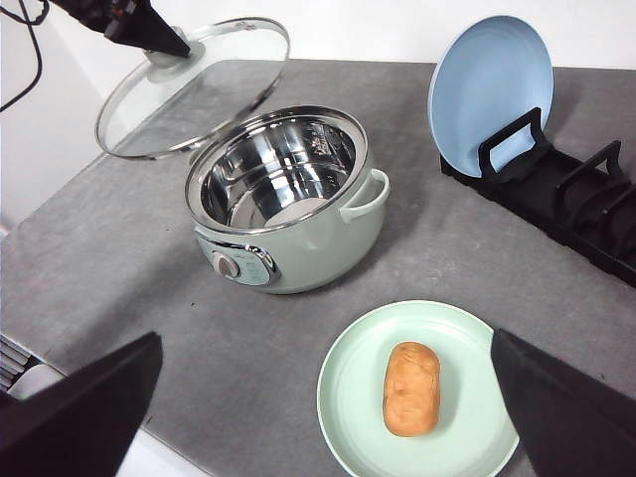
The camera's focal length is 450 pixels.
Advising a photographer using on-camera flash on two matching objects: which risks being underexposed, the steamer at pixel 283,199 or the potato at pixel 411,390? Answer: the steamer
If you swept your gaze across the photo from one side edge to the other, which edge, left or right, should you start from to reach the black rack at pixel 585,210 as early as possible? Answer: right
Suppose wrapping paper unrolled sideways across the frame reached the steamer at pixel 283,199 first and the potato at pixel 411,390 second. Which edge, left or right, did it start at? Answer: left
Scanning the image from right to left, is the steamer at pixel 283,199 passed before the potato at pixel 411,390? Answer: no
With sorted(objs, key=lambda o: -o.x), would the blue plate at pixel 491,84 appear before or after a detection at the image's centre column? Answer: before
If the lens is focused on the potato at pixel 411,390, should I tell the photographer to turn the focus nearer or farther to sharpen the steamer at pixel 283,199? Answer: farther
